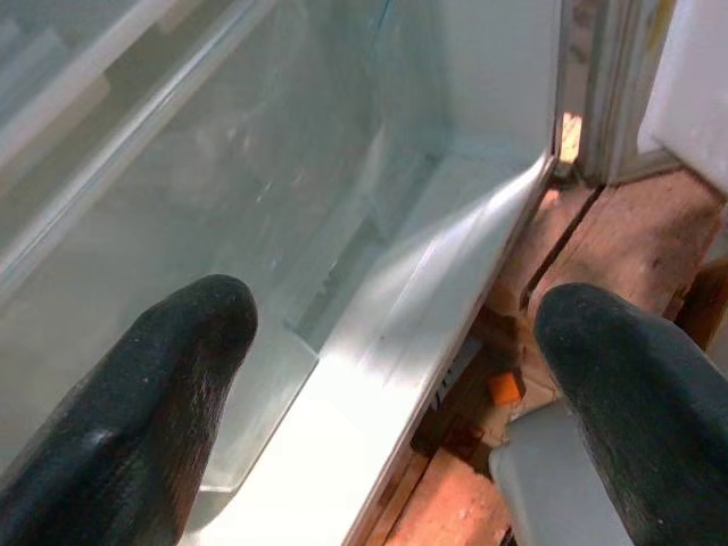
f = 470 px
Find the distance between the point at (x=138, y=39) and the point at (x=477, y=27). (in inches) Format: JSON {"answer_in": 9.3}
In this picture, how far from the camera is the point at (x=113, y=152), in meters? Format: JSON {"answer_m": 0.171}
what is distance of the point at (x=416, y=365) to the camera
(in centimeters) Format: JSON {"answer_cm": 32.2}
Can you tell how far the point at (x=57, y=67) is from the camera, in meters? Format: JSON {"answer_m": 0.145}
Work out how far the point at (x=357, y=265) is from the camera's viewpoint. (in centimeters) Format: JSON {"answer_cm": 35.8}
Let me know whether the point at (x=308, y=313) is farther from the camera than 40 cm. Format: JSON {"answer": false}
